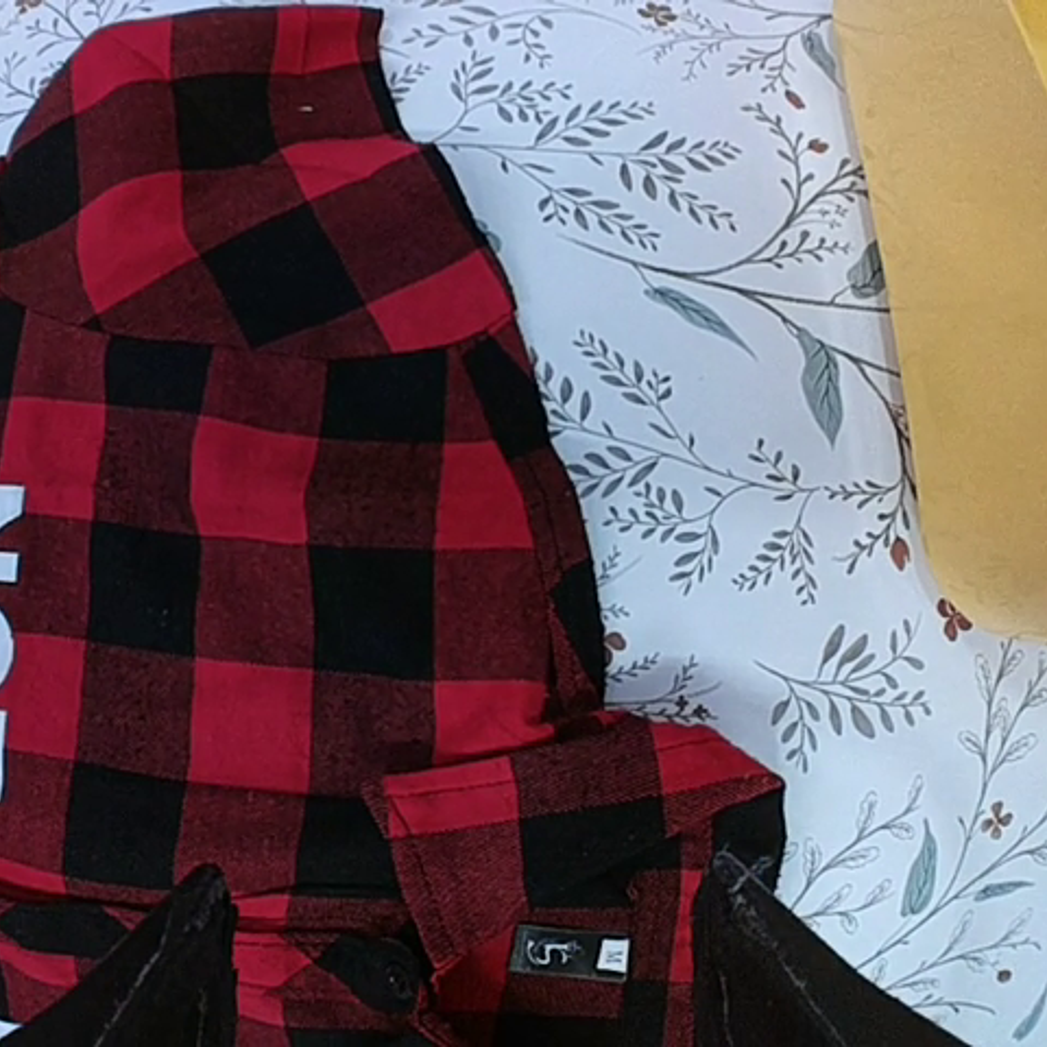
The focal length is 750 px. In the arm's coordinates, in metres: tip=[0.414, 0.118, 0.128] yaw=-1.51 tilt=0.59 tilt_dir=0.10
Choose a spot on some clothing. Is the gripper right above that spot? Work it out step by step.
Clothing: at (171, 561)
Spot straight below the gripper: (471, 767)
Offset right in the picture ≈ -0.091 m
Offset up in the picture ≈ 0.059 m
Picture right, in the arm's axes = (cos(yaw), sin(yaw)) = (cos(-1.51), sin(-1.51)) = (0.061, -0.998)
Picture up, in the arm's axes = (-sin(yaw), cos(yaw)) = (0.998, 0.061)
Move = offset right × picture right + offset up × picture up = -0.091 × (0.061, -0.998) + 0.059 × (0.998, 0.061) = (0.053, 0.094) m
Goal = tip + move = (0.414, 0.118) + (0.053, 0.094) = (0.467, 0.212) m
Distance to move = √(0.053² + 0.094²) = 0.108 m
Lined up (within 0.02 m)? 0.108 ≥ 0.02, so no
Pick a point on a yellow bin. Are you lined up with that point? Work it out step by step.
Yellow bin: at (1000, 110)
Spot straight below the gripper: (471, 767)
Offset right in the picture ≈ 0.139 m
Offset up in the picture ≈ 0.157 m
Picture right, in the arm's axes = (cos(yaw), sin(yaw)) = (cos(-1.51), sin(-1.51)) = (0.061, -0.998)
Picture up, in the arm's axes = (-sin(yaw), cos(yaw)) = (0.998, 0.061)
Move = offset right × picture right + offset up × picture up = 0.139 × (0.061, -0.998) + 0.157 × (0.998, 0.061) = (0.165, -0.129) m
Goal = tip + move = (0.414, 0.118) + (0.165, -0.129) = (0.579, -0.011) m
Distance to move = √(0.165² + (-0.129)²) = 0.209 m
Lined up (within 0.02 m)? 0.209 ≥ 0.02, so no
